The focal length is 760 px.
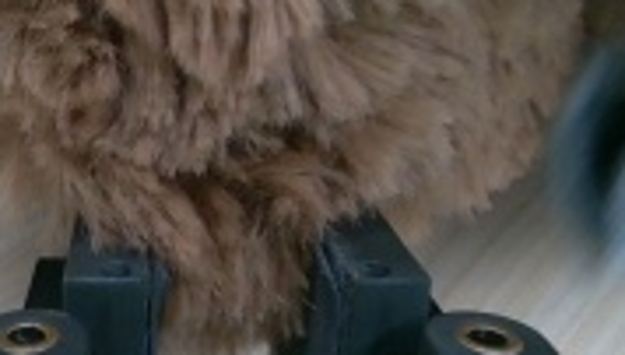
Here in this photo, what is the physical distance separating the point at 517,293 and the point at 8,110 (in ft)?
0.39

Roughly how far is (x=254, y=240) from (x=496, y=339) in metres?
0.03

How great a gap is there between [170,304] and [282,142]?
2.2 cm

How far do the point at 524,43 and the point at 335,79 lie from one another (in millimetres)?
29

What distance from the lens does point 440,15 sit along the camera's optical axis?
90 millimetres

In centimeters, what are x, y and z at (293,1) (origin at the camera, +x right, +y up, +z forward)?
(-0.2, 1.8, 8.0)

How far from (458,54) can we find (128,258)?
45 millimetres

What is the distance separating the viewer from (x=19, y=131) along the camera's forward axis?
7.8 centimetres

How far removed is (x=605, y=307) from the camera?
171mm

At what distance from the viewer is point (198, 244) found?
85 millimetres

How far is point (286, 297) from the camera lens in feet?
0.30

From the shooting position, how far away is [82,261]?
0.257 ft

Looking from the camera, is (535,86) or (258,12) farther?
(535,86)

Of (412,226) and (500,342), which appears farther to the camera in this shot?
(412,226)

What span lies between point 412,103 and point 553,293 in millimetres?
91

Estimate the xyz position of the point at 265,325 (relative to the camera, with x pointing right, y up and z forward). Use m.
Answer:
(-0.006, -0.018, 0.092)

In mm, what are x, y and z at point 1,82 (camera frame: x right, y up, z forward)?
(-32, 10, 75)

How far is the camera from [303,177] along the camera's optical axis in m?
0.09

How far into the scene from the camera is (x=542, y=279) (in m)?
0.17

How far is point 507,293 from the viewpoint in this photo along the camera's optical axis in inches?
6.51
